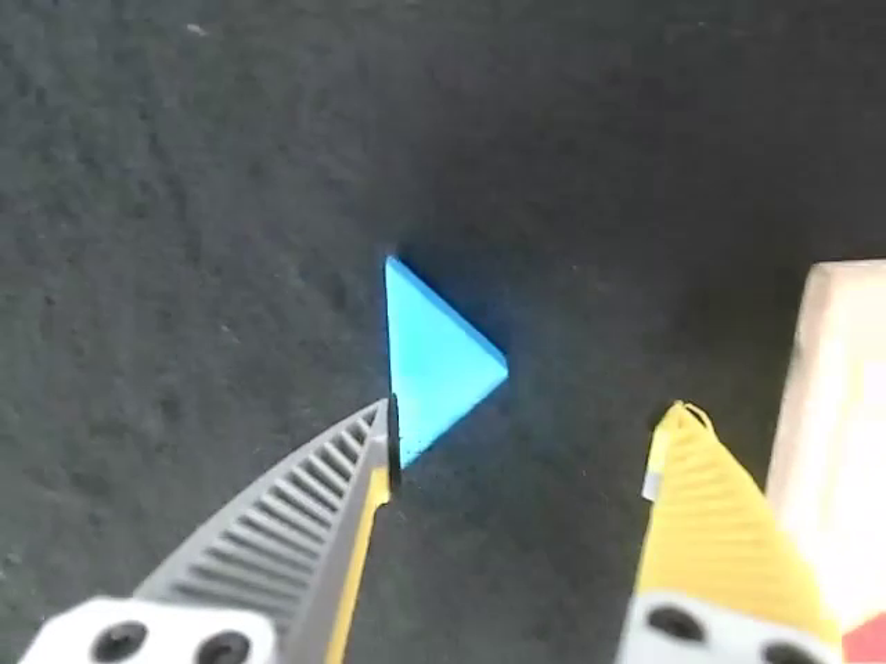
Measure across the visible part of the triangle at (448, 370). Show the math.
True size ≈ 2.3 cm
Edge pixels: (389, 372), (508, 369)
Size in the image = √((508 - 389)² + (372 - 369)²) = 119 px
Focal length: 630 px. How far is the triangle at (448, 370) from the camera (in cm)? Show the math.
Depth = focal length · true size / size in the image = 630 · 2.3 / 119 = 12.2 cm
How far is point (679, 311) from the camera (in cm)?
12.7
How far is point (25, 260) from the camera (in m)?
0.120
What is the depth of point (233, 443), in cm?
13.9
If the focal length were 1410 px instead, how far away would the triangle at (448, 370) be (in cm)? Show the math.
Depth = focal length · true size / size in the image = 1410 · 2.3 / 119 = 27.3 cm
